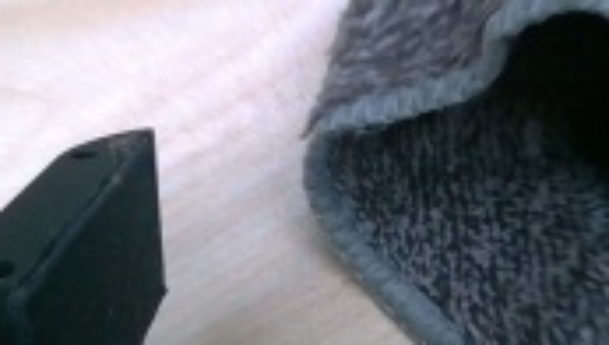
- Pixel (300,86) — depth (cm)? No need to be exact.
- Somewhere near 14 cm.
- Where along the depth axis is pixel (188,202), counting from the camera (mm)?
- 128 mm.
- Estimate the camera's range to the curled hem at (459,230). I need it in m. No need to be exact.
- Roughly 0.12 m from the viewpoint.
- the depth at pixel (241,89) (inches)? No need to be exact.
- 5 in or so.
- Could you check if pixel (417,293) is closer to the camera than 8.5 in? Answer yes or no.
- Yes.
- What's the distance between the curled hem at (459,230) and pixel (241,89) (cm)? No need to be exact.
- Looks like 5 cm.
